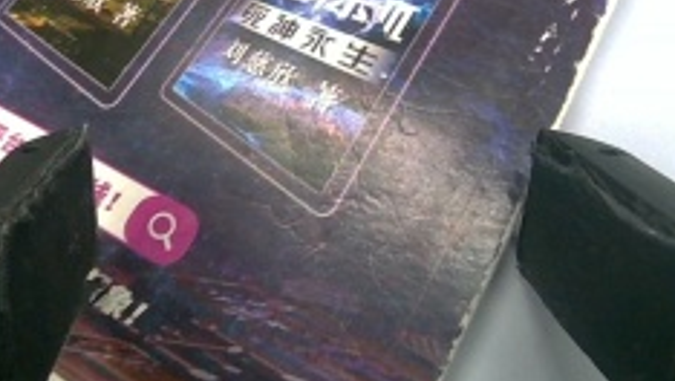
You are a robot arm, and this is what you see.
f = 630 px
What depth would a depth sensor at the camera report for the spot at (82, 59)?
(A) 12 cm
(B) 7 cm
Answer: (A)
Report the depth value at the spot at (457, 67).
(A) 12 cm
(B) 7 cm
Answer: (A)
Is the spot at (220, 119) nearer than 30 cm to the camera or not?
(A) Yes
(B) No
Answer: (A)
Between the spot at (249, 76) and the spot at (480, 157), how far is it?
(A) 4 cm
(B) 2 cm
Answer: (A)
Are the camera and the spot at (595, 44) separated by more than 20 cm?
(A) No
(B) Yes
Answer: (A)
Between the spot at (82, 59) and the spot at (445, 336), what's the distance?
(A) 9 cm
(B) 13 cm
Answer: (A)
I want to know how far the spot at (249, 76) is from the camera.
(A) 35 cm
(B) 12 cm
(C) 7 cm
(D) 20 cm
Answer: (B)
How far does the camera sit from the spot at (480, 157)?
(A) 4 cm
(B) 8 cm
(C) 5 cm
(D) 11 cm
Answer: (D)
